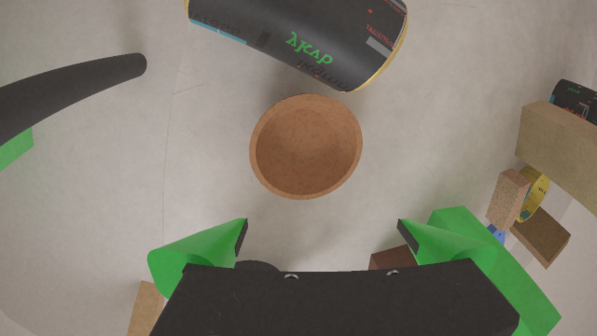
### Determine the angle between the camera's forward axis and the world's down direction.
30 degrees

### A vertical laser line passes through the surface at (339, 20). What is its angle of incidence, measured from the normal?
9 degrees

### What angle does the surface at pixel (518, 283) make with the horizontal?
90 degrees

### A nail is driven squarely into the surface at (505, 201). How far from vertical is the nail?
90 degrees

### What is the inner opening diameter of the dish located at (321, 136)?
3.0 inches

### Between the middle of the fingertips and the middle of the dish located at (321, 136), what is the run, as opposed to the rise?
0.6 inches

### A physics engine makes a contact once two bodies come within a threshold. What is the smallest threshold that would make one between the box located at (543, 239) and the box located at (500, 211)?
3.6 inches

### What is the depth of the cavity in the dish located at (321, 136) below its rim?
1.0 inches

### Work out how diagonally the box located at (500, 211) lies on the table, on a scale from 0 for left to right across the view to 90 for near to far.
82 degrees

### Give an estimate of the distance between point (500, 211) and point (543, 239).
6.2 inches

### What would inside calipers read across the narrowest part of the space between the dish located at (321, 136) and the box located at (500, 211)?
10.4 inches

